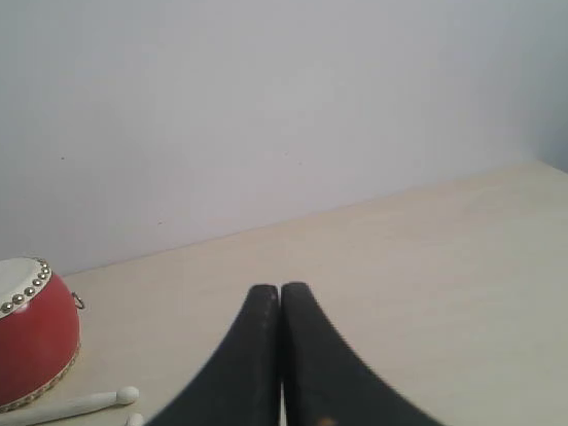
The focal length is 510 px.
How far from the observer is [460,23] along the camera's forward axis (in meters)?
0.618

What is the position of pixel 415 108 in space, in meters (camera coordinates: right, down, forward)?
(0.171, -0.137, 0.661)

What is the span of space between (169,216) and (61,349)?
237 millimetres

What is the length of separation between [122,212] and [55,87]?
0.178m

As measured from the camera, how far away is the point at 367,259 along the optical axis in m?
0.580

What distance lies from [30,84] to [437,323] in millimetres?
509

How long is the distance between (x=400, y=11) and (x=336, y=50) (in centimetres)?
8.7

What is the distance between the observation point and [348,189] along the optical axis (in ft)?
2.305

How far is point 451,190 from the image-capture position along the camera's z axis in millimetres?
697

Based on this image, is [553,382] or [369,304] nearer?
[553,382]

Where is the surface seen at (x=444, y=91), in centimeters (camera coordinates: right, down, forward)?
(20.7, -15.8, 65.6)

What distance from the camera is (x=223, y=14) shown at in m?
0.572

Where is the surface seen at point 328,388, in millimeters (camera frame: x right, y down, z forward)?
(6, 25, 76)

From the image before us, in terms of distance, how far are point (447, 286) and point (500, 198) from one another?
0.669 feet

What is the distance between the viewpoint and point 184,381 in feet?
1.517

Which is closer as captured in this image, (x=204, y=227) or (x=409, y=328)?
(x=409, y=328)

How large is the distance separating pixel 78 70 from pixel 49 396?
350mm

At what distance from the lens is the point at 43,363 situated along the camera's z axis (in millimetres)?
474

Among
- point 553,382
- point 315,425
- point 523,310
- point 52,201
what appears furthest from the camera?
point 52,201

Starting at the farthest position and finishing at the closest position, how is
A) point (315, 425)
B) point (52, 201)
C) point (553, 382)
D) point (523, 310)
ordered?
point (52, 201), point (523, 310), point (553, 382), point (315, 425)

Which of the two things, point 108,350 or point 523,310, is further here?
point 108,350

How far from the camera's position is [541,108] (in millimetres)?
687

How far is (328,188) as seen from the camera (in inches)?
27.45
